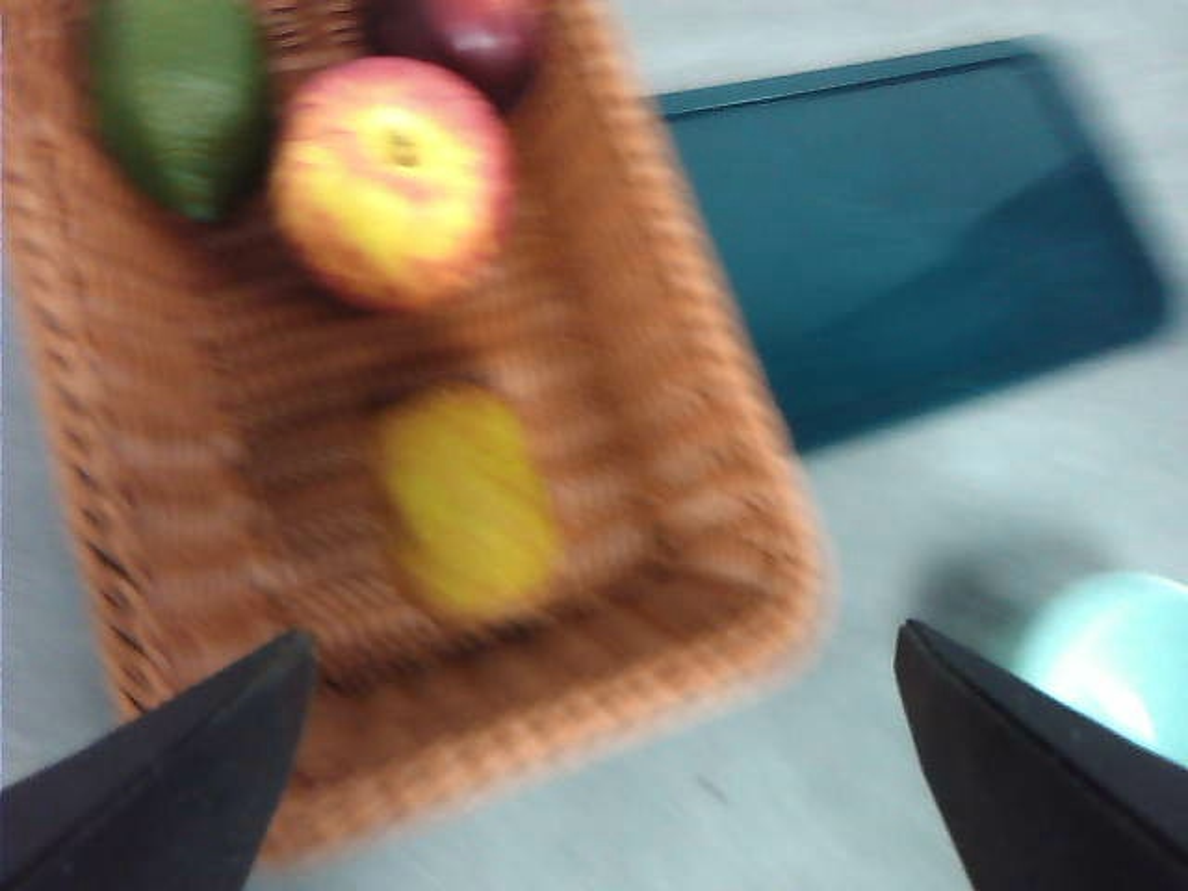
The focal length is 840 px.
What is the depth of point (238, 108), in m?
0.260
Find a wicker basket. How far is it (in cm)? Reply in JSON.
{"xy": [212, 388], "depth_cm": 27.8}
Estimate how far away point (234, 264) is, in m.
0.291
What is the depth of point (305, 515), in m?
0.278
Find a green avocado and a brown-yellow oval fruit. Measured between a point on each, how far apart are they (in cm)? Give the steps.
Green avocado: at (179, 65), depth ≈ 24.9 cm
Brown-yellow oval fruit: at (476, 537), depth ≈ 24.3 cm
Offset across the image ≈ 16.4 cm
Depth offset = 24.9 − 24.3 = 0.6 cm
Total distance = √(offset across the image² + depth offset²) = √(16.4² + 0.6²) = 16.4 cm
